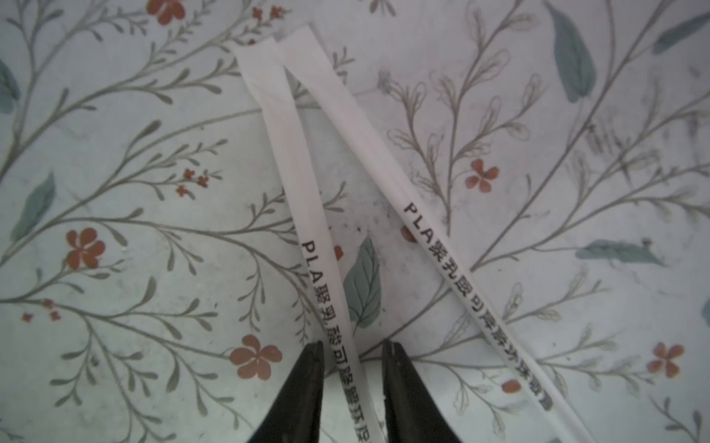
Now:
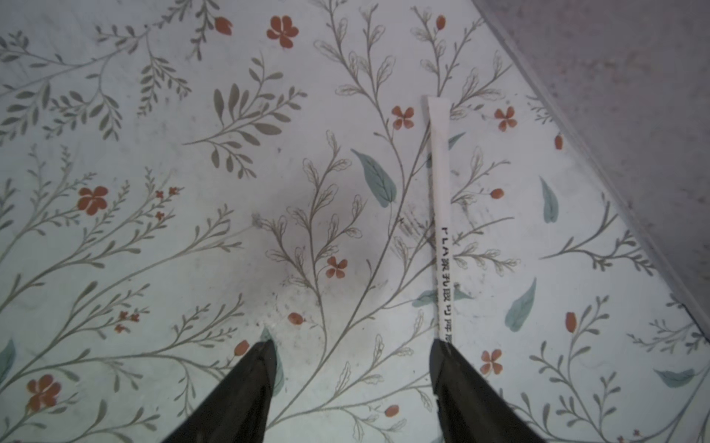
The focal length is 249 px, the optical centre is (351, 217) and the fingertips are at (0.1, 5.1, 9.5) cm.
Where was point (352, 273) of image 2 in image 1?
[503, 190]
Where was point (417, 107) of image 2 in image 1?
out of view
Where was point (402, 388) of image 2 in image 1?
[532, 361]
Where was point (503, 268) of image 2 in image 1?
out of view
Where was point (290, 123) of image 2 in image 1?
out of view
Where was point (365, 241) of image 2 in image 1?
[531, 148]
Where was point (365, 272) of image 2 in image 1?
[520, 193]
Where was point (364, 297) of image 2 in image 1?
[511, 228]
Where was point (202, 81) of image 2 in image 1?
out of view
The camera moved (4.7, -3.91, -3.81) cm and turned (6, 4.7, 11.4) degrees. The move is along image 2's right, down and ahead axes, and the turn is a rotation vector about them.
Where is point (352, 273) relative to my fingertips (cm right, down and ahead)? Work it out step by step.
In image 1: (503, 190)
Lens distortion: small
Corrected for the turn = (503, 190) rotated by (-6, -4.7, -11.4) degrees = (470, 191)
Parallax in x = 470 - 352 = 118 px
Pixels from centre = 470 - 351 = 119 px
Depth = (focal length × move right - pixels from centre × move ahead) / parallax = (249 × 4.7 - 119 × (-3.81)) / 118 = (1170.3 - (-453.39)) / 118 = 1623.69 / 118 = 13.8 cm
Right of the camera ≈ 0.1 cm
Down from the camera ≈ 2.9 cm
From the fingertips = (right, down, depth) - fingertips = (0.1, 2.9, 13.8) - (0.1, 5.1, 9.5) = (0.0, -2.2, 4.3) cm
Would the fingertips close on that exact spot? no
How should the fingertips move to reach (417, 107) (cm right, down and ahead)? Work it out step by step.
In image 1: out of view, so can't triangulate
Estimated depth ≈ 14.5 cm
Right of the camera ≈ 3.9 cm
Down from the camera ≈ -6.0 cm
From the fingertips = (right, down, depth) - fingertips = (3.9, -6.0, 14.5) - (0.1, 5.1, 9.5) = (3.8, -11.1, 5.0) cm
Would the fingertips close on that exact spot? no
